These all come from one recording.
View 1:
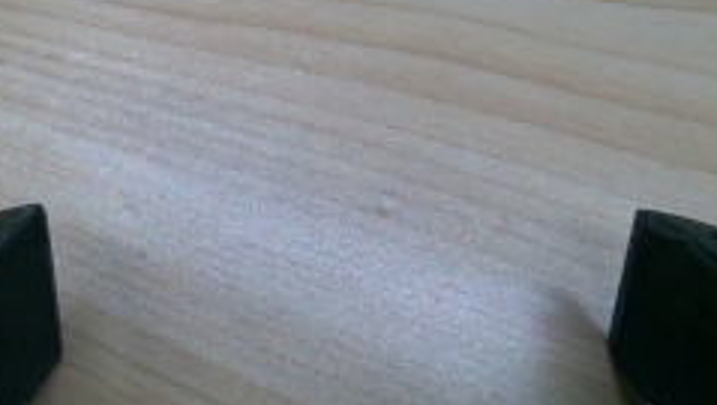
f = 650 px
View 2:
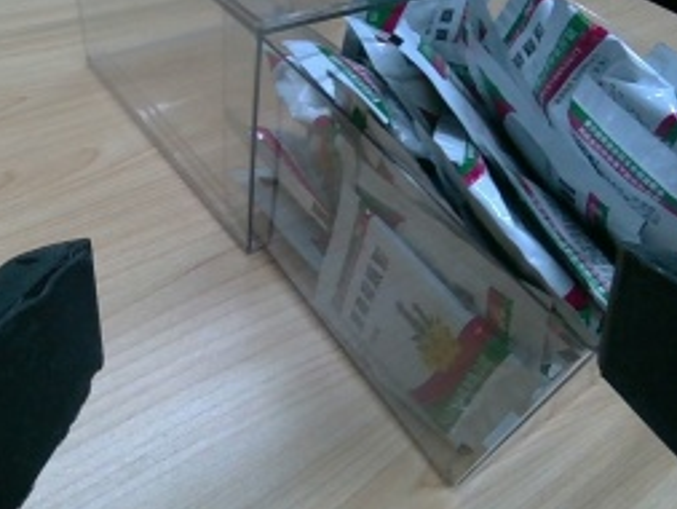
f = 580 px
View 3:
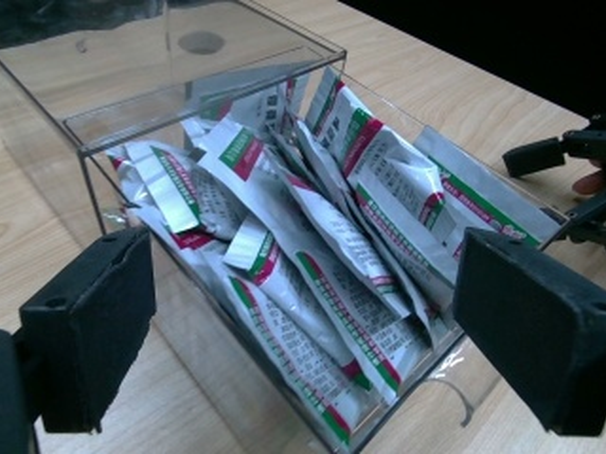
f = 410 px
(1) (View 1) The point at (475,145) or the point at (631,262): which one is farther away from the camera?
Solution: It would be the point at (475,145).
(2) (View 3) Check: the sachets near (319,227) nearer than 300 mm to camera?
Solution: yep
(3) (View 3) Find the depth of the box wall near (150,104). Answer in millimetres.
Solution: The camera is 177 mm from the box wall near (150,104).
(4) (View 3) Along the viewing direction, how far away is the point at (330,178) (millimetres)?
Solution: It's about 192 mm away.
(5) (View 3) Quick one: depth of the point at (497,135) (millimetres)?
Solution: I'd estimate 410 mm.
